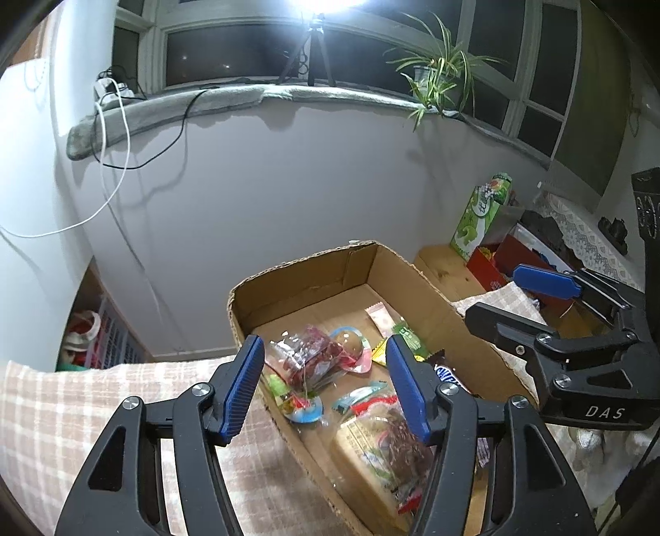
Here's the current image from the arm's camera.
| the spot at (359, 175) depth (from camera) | 545 mm. |
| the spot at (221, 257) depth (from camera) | 583 mm. |
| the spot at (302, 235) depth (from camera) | 615 mm. |
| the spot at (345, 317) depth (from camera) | 256 mm. |
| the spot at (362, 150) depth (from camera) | 501 mm. |
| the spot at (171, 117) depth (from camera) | 327 mm. |
